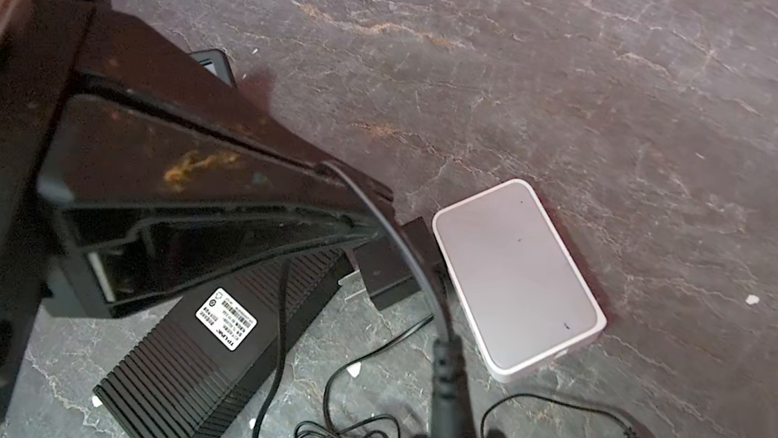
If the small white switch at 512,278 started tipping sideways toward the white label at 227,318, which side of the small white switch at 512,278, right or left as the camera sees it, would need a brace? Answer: left
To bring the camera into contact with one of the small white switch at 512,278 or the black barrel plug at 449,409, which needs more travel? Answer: the small white switch
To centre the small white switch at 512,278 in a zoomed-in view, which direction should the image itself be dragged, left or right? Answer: left
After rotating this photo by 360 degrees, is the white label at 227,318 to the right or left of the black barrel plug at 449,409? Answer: left
